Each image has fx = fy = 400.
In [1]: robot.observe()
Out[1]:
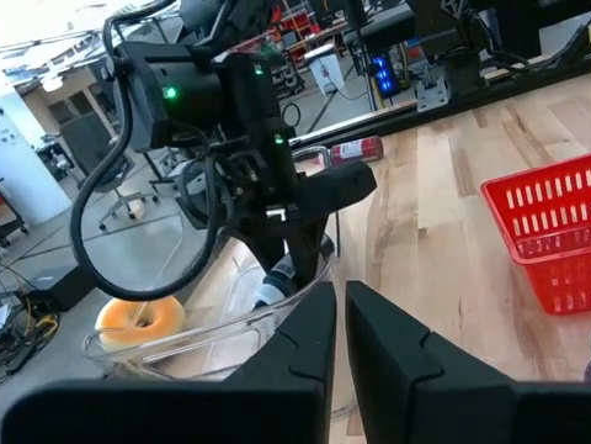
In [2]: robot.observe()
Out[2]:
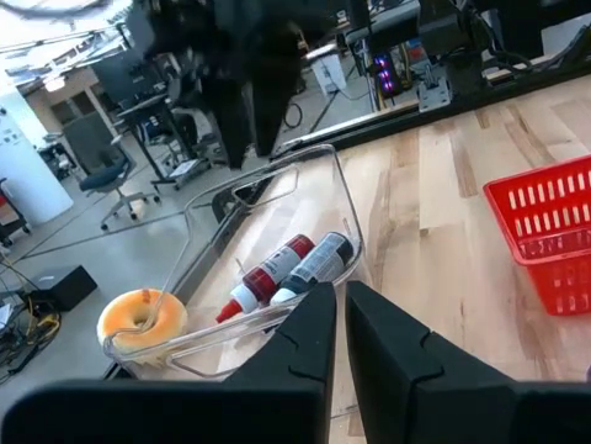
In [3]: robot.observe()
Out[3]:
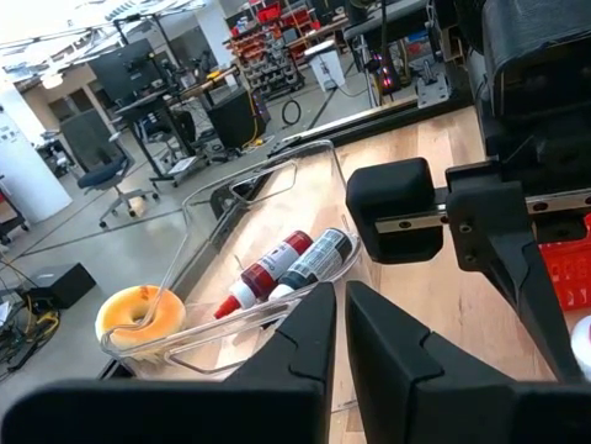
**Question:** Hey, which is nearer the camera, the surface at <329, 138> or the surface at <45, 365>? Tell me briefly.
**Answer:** The surface at <329, 138>.

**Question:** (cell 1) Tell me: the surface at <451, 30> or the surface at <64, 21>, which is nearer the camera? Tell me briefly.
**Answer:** the surface at <451, 30>

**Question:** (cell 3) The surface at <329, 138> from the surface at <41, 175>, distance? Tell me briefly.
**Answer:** Around 451.9 cm, point to point.

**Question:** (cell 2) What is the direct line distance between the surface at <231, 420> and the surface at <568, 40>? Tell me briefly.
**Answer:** My estimate is 102.9 cm.

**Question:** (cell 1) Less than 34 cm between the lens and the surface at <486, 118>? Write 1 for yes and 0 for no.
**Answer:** 0

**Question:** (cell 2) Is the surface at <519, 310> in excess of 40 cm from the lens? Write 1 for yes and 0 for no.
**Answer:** 0

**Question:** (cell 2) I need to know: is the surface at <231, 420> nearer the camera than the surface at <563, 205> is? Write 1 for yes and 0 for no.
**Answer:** 1

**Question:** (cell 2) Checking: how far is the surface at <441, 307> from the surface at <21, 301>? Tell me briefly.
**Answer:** I get 342.1 cm.

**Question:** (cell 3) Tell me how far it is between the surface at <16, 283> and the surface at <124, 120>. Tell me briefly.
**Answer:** approx 174.8 cm

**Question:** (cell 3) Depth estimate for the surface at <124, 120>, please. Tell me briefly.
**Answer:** 393.0 cm or so.

